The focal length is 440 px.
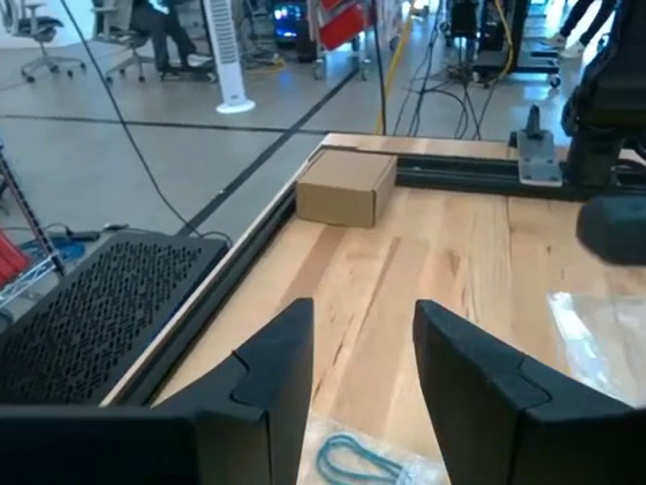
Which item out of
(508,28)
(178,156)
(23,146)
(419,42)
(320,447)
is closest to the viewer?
(320,447)

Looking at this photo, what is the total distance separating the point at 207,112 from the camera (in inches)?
131.64

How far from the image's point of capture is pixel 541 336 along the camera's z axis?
14.79 inches

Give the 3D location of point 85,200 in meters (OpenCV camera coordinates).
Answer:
(-1.247, -0.222, 2.289)

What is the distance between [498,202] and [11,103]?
14.903 feet

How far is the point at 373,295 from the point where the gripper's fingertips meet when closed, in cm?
33.1

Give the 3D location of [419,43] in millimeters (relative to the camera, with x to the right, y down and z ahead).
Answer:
(858, -1769, 3880)

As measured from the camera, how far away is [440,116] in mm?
2961

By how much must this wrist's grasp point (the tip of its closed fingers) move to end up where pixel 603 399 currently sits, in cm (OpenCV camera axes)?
(2.8, 0.2, -5.0)

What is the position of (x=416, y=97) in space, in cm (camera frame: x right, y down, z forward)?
(70.6, -109.1, 329.0)

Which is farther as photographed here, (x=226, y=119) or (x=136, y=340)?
(x=226, y=119)

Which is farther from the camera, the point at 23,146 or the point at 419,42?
the point at 419,42

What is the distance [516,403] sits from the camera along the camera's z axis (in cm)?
5.8

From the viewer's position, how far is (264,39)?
4.18 meters

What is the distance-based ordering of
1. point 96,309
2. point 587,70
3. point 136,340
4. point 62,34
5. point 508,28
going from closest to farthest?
point 587,70 → point 136,340 → point 96,309 → point 508,28 → point 62,34

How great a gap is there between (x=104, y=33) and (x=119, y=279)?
4122 millimetres

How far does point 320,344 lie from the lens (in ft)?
1.27

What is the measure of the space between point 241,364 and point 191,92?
4.17 metres

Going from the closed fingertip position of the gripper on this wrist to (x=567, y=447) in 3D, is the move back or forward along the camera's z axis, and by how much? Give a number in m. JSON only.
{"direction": "back", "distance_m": 0.062}

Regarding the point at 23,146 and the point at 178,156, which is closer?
the point at 178,156

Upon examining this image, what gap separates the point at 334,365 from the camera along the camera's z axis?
1.203ft

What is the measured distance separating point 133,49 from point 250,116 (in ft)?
5.62

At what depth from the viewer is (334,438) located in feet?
1.02

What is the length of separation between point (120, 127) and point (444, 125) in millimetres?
2322

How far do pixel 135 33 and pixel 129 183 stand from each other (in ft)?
7.44

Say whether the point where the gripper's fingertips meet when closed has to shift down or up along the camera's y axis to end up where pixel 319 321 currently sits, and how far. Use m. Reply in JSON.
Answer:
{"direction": "down", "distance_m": 0.054}

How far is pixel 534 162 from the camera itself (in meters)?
0.60
